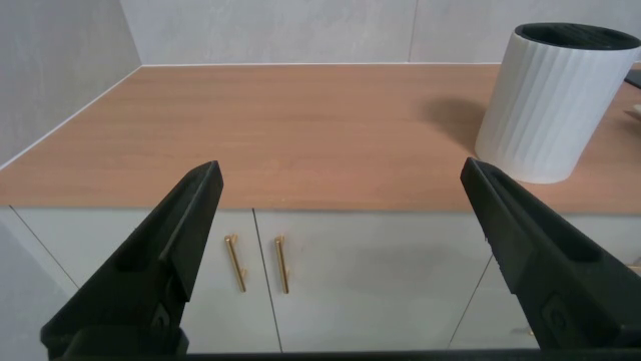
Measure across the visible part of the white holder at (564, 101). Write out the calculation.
True size ≈ 14.9 cm
Opposite edges: (501, 65), (599, 122)
Size in pixels = √((599 − 501)² + (122 − 65)²) = 113 px
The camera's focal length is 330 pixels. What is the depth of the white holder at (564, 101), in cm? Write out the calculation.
Depth = focal length × true size / size in pixels = 330 × 14.9 / 113 = 43.5 cm
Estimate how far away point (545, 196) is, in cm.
48.1
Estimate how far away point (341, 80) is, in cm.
85.9
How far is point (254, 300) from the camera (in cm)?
66.5
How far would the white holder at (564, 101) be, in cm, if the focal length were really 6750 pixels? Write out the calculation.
Depth = focal length × true size / size in pixels = 6750 × 14.9 / 113 = 890.0 cm
